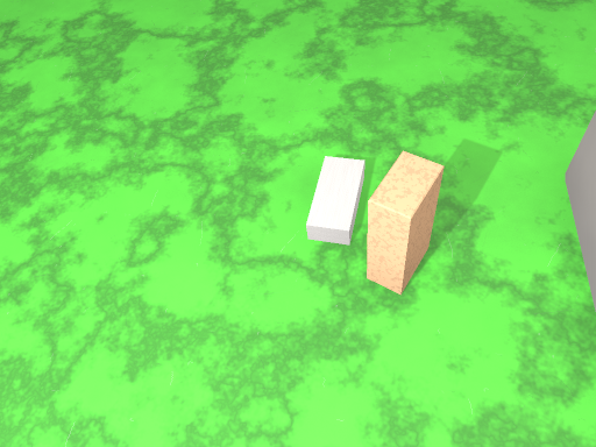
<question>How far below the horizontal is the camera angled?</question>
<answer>54°</answer>
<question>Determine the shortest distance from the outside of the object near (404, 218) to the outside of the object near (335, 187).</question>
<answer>0.025 m</answer>
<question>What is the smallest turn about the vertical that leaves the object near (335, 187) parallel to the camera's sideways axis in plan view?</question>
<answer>77°</answer>
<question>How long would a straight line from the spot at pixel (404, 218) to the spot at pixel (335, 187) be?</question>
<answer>0.115 m</answer>
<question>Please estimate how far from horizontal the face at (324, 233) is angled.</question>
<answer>89°</answer>
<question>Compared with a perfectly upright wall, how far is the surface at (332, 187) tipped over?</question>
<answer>90°</answer>
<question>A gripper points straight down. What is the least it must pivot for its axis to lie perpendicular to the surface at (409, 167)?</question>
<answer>0°</answer>
